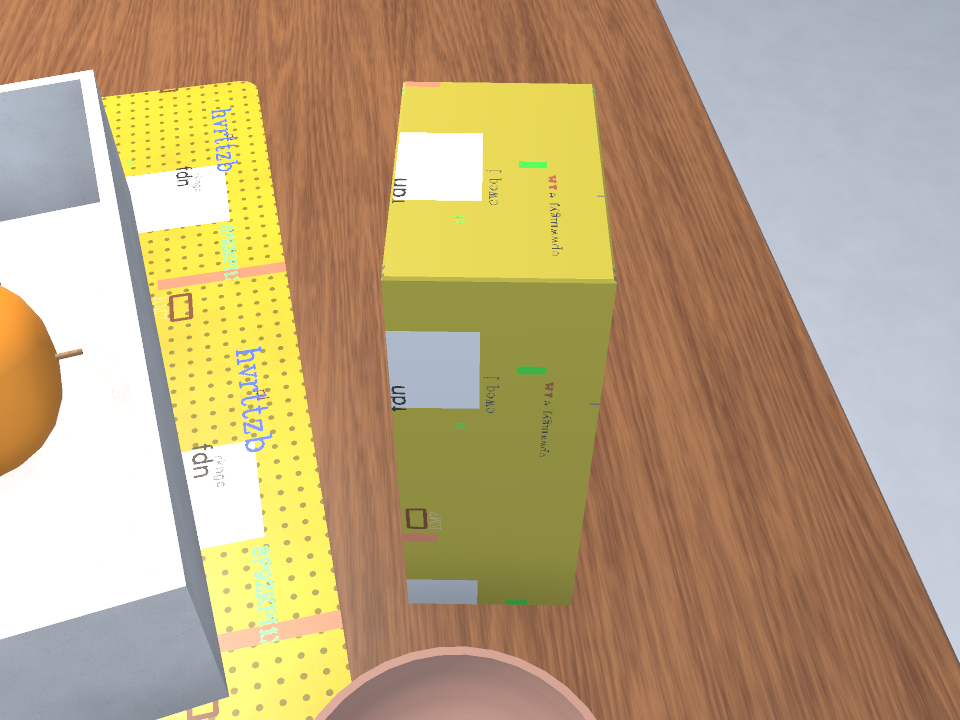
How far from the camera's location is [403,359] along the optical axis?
287mm

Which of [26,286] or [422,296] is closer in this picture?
[422,296]

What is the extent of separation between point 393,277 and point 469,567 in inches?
5.54

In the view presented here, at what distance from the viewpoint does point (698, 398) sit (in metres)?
0.458

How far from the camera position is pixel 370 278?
50.9 cm

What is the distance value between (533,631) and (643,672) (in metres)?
0.042

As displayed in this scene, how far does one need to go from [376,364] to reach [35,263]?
0.605 feet

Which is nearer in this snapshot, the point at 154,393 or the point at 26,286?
the point at 154,393

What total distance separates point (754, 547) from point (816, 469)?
51 millimetres

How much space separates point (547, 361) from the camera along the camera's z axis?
0.287m

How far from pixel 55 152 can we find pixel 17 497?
0.190 metres

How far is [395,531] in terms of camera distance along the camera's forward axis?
16.10 inches

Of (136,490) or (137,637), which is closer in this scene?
(137,637)

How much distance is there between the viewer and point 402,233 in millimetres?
277

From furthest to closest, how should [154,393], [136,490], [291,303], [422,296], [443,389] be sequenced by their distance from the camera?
[291,303]
[136,490]
[154,393]
[443,389]
[422,296]

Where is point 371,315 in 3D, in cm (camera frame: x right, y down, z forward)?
(-5.2, -2.1, 49.2)

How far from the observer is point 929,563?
3.921 feet

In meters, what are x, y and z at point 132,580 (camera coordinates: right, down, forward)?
(-0.131, 0.083, 0.389)

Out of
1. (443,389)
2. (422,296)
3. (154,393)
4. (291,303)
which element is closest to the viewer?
(422,296)

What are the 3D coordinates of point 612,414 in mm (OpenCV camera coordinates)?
(58, 24, 451)

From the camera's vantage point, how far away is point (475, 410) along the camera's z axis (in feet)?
0.995

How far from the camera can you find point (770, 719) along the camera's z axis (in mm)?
358

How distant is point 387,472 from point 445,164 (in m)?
0.169
